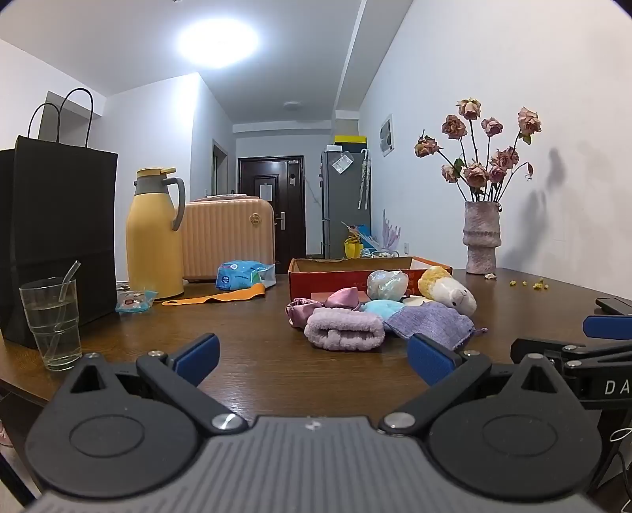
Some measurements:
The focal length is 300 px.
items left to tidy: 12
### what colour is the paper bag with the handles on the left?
the bag is black.

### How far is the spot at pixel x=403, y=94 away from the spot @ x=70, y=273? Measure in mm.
2436 mm.

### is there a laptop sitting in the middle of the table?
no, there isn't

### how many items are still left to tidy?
12 items

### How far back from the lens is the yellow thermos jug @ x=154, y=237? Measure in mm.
603 mm.

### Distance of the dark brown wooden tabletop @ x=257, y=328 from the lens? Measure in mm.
454 mm.

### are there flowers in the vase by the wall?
yes, the vase has dried-looking pink flowers in it.

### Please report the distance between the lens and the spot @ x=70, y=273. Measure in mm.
260 mm.

